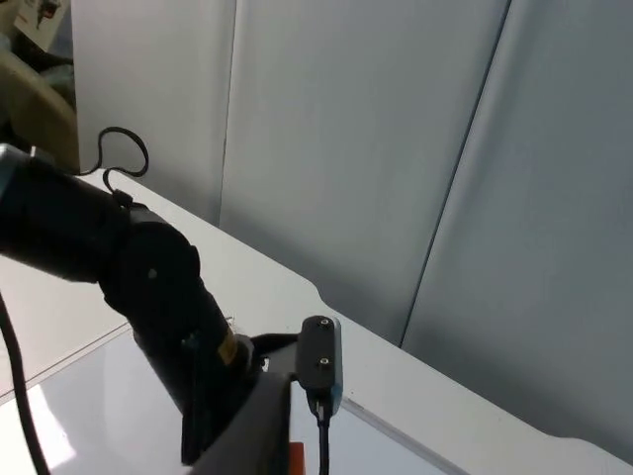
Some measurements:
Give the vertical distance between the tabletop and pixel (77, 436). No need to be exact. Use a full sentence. Measured up from the tabletop, pixel (77, 436) is at 0.00m.
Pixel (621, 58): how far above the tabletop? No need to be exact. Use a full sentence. Pixel (621, 58) is 0.42m above the tabletop.
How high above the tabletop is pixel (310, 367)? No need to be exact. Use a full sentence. Relative to the tabletop, the height of pixel (310, 367) is 0.24m.
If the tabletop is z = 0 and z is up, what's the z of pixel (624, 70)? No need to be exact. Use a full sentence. Measured up from the tabletop, pixel (624, 70) is at 0.41m.
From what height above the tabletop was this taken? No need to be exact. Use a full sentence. The camera is 0.52m above the tabletop.
